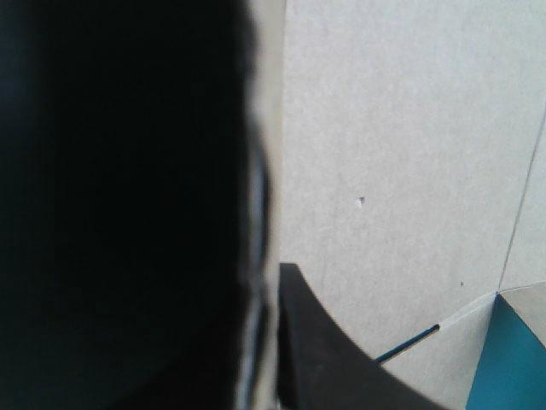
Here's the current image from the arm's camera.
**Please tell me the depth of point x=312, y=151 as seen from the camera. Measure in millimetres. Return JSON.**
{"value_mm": 149}

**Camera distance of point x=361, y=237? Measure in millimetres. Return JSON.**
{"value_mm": 180}

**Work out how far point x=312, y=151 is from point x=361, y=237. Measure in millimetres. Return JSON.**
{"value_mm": 52}

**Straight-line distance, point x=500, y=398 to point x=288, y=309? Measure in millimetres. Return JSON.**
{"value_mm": 262}

